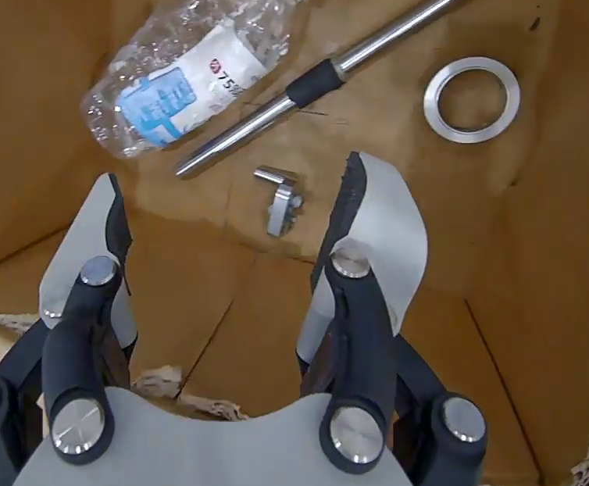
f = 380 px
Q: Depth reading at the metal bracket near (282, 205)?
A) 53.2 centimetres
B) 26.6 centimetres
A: B
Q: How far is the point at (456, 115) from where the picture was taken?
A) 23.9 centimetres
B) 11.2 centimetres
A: A
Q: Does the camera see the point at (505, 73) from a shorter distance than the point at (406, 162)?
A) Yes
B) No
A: A
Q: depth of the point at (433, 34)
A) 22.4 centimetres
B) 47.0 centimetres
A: A
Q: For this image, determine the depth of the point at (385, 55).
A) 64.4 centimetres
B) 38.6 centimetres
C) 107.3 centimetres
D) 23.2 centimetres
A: D
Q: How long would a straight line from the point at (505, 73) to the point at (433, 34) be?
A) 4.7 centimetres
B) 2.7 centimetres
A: A
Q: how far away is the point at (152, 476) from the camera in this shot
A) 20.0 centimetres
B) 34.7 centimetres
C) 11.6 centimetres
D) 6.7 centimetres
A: D
